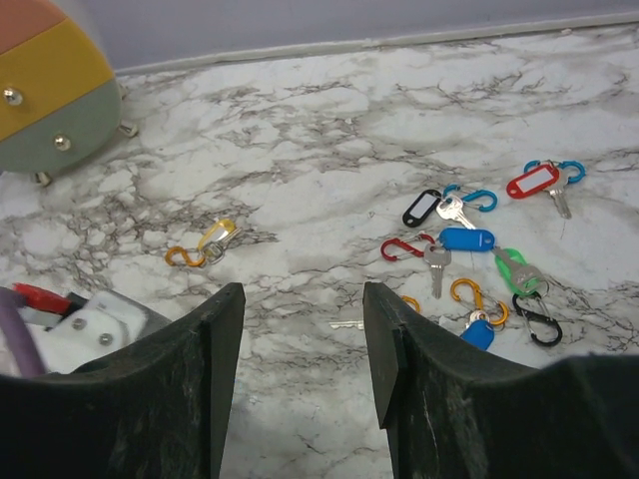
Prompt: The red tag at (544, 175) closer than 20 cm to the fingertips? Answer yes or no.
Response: No

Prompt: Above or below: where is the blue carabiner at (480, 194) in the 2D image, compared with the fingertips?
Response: Above

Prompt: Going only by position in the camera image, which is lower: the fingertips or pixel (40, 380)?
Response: Pixel (40, 380)

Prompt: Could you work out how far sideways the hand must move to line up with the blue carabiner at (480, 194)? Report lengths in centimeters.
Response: Right by 16.7 cm

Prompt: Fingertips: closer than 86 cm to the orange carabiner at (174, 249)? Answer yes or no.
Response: Yes

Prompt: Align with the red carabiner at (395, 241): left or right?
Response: Right

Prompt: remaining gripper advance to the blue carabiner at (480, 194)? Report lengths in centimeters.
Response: 19.8 cm

